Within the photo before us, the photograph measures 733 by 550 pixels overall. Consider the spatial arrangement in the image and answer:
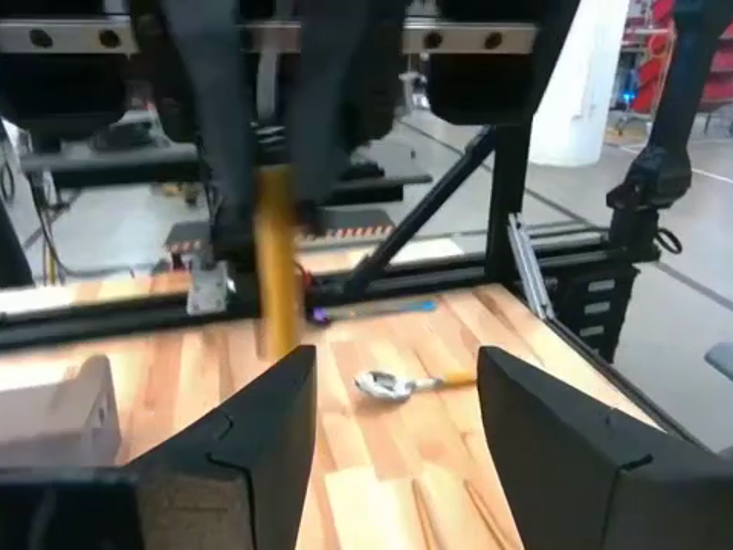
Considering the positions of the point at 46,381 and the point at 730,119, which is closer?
the point at 46,381

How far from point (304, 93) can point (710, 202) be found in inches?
171.61

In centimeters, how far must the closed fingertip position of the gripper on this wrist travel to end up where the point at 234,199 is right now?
5.6

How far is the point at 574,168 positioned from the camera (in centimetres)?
444.2

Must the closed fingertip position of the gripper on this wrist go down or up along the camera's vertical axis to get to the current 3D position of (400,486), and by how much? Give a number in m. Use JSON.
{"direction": "down", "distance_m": 0.156}

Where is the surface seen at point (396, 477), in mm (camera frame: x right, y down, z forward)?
(25, 172, 420)

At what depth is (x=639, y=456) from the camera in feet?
0.20

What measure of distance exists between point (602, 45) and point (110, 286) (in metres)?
4.43

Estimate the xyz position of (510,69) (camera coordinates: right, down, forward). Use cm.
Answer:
(5.1, -7.3, 17.8)

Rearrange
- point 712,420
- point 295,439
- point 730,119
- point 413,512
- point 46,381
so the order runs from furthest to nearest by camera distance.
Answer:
point 730,119, point 712,420, point 46,381, point 413,512, point 295,439

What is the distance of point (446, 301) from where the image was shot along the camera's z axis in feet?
2.28

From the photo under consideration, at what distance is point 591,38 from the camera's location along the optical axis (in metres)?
3.98

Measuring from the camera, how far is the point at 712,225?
325.7 centimetres

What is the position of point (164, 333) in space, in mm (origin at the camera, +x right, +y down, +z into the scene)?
(-259, 75, 624)

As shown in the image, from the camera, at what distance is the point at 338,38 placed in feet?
0.42

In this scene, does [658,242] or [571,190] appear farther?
[571,190]

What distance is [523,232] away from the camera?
27.16 inches

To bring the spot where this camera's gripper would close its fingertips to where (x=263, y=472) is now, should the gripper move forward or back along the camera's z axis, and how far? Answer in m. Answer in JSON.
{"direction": "back", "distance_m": 0.047}

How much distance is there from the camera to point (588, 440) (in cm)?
6.6

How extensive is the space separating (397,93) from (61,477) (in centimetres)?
14.3

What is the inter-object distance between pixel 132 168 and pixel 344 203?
16.23 inches

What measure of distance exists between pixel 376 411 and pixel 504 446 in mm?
416

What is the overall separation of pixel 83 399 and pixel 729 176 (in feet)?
16.15

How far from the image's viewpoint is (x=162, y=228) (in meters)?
3.23

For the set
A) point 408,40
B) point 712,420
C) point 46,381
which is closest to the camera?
point 408,40

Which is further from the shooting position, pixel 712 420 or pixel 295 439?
pixel 712 420

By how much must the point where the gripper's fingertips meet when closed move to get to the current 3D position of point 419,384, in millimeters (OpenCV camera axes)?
(48, 96, 415)
